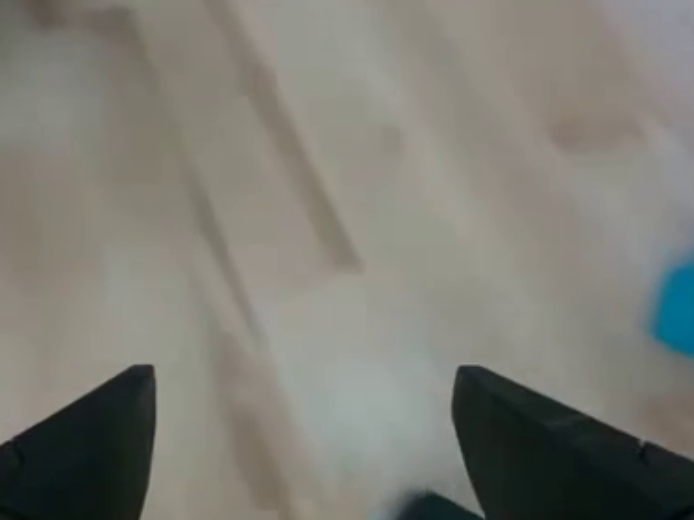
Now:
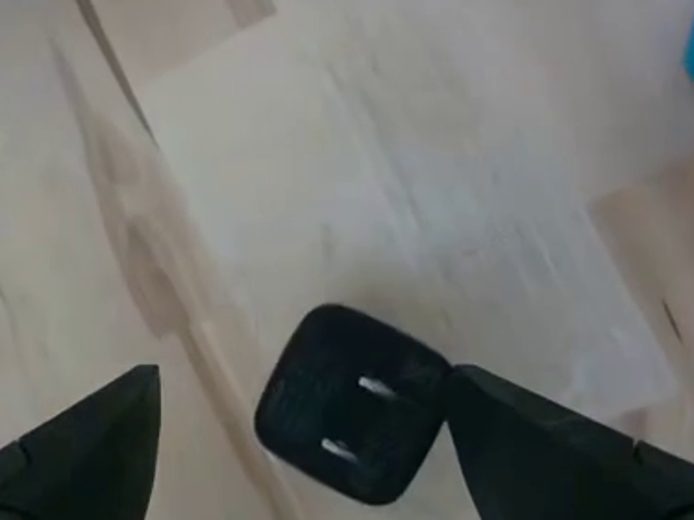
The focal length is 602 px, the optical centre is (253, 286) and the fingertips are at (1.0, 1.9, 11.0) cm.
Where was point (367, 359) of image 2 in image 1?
out of view
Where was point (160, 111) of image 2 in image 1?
[271, 328]
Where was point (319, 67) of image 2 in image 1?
[392, 313]
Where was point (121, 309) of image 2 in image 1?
[230, 483]
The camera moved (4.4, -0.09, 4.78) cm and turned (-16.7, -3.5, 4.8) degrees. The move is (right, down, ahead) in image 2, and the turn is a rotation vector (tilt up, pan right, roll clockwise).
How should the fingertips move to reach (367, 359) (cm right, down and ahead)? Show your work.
In image 1: out of view, so can't triangulate
Depth by eye ≈ 11.8 cm
Right of the camera = (x - centre x) * depth / focal length = (367 - 253) * 11.8 / 602 = 2.2 cm
Down from the camera = (y - centre y) * depth / focal length = (359 - 286) * 11.8 / 602 = 1.4 cm
From the fingertips = (right, down, depth) - fingertips = (2.2, 1.4, 11.8) - (1.0, 1.9, 11.0) = (1.2, -0.5, 0.8) cm
Would closing now pinch that exact spot? maybe
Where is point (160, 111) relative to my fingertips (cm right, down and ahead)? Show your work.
In image 1: (271, 328)
Lens distortion: small
Corrected for the turn = (271, 328) rotated by (16.7, 3.5, -4.8) degrees = (305, 147)
Disparity in x = 305 - 160 = 145 px
Pixels from centre = 305 - 253 = 52 px
Depth = (focal length * move right - pixels from centre * move ahead) / disparity = (602 * 4.4 - 52 * 4.78) / 145 = (2648.8 - 248.56) / 145 = 2400.24 / 145 = 16.6 cm
Right of the camera = (x - centre x) * depth / focal length = (160 - 253) * 16.6 / 602 = -2.6 cm
Down from the camera = (y - centre y) * depth / focal length = (111 - 286) * 16.6 / 602 = -4.8 cm
From the fingertips = (right, down, depth) - fingertips = (-2.6, -4.8, 16.6) - (1.0, 1.9, 11.0) = (-3.6, -6.7, 5.6) cm
Would closing now pinch that exact spot? no
